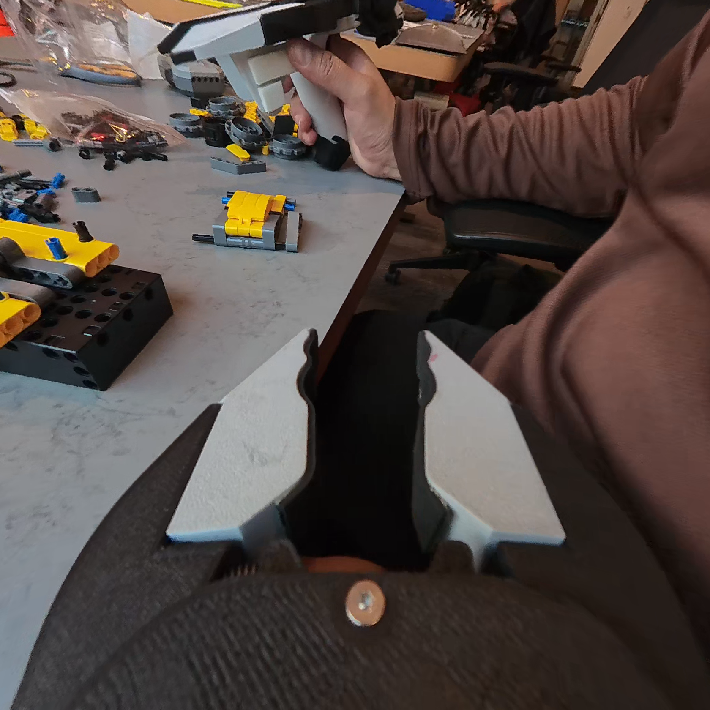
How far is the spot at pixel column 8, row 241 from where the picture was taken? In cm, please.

Approx. 15.1 centimetres

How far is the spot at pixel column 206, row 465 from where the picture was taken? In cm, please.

Approx. 7.6 centimetres

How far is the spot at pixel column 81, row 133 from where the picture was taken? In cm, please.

Approx. 31.6 centimetres

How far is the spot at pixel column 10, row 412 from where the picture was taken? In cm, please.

Approx. 14.1 centimetres

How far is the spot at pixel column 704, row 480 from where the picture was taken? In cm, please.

Approx. 11.4 centimetres

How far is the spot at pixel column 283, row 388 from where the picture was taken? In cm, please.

Approx. 9.9 centimetres

